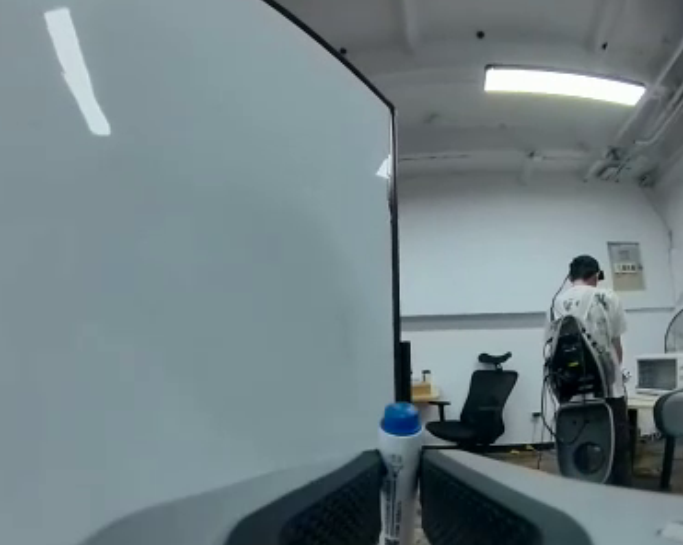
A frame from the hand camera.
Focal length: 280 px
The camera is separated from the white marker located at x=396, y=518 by 0.10 meters.
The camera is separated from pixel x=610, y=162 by 2.04 meters.
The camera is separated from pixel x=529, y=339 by 2.29 meters.
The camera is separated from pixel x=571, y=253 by 2.32 meters.
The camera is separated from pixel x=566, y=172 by 2.52 meters.
